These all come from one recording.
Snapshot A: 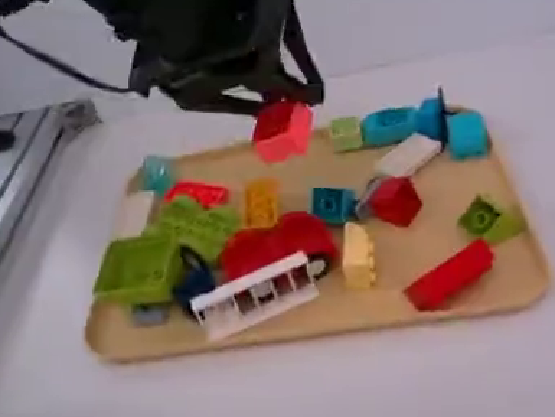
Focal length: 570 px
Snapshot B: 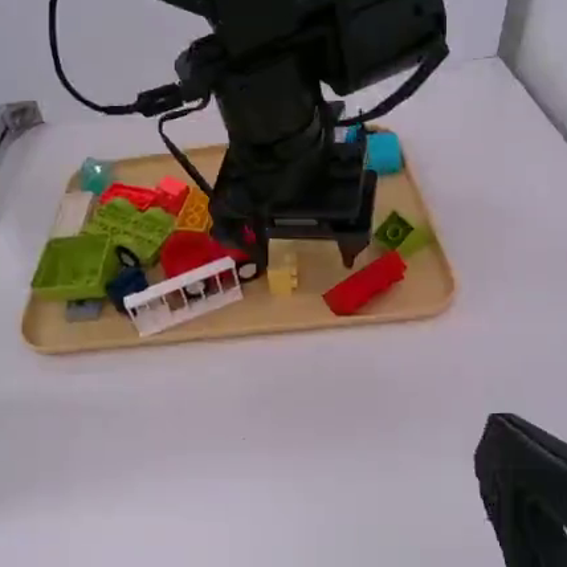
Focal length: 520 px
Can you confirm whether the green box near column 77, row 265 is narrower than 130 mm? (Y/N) Y
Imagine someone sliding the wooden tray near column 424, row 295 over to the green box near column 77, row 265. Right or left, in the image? left
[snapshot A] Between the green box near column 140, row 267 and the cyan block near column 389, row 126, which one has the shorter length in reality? cyan block
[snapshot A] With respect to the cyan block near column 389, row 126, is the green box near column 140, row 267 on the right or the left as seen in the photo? left
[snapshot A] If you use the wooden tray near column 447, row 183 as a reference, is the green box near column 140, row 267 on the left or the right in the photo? left
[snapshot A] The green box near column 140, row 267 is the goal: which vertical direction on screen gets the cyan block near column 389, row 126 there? down
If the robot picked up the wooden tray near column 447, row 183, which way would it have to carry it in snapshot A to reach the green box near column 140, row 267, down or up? down
